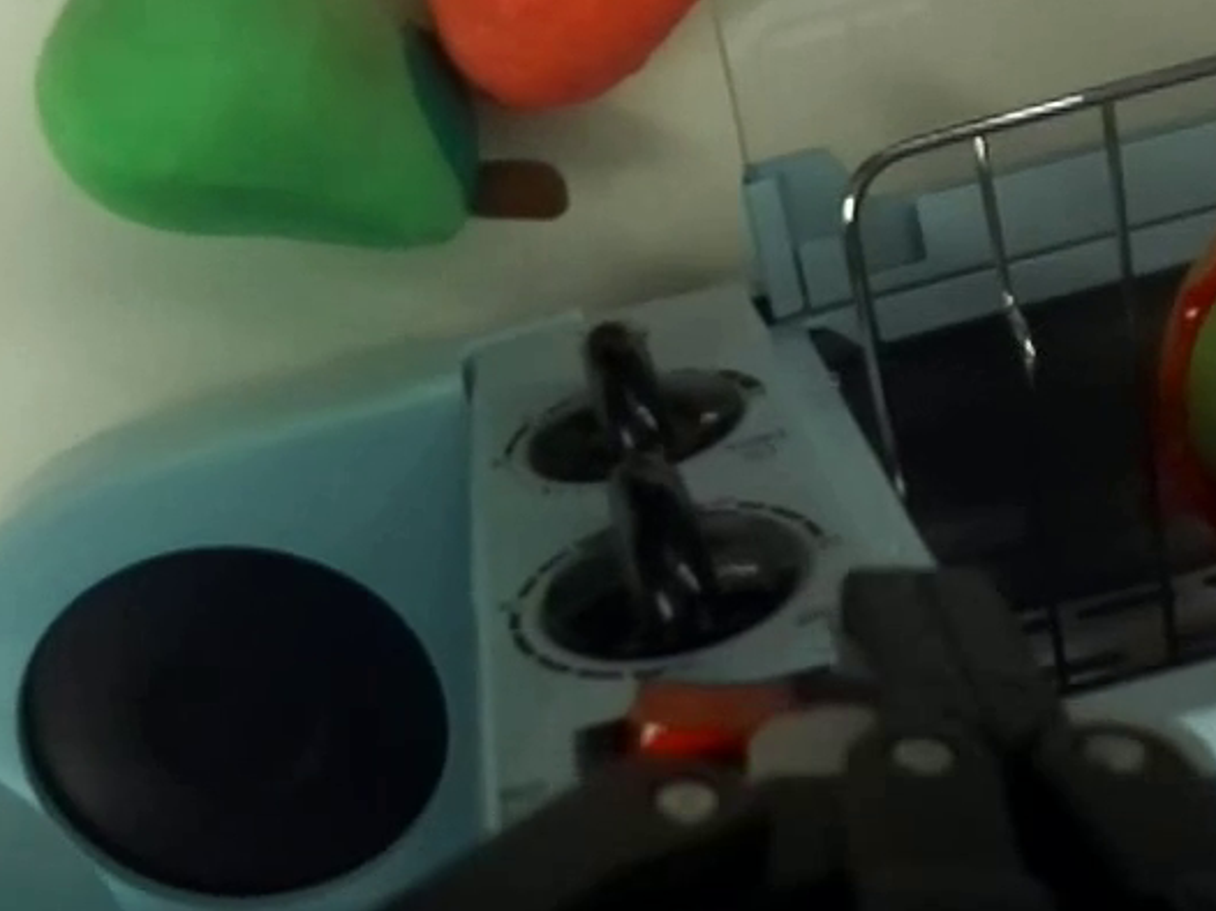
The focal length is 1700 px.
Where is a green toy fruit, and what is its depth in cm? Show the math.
Position in the image: (246, 100)
Opposite edges: (44, 46), (454, 77)
Span in the image = √((454 - 44)² + (77 - 46)²) = 411 px
True span ≈ 7.2 cm
Depth = focal length × true span / span in the image = 1700 × 7.2 / 411 = 29.8 cm
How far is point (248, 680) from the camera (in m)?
0.358
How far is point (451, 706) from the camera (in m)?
0.360
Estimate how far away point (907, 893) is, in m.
0.103
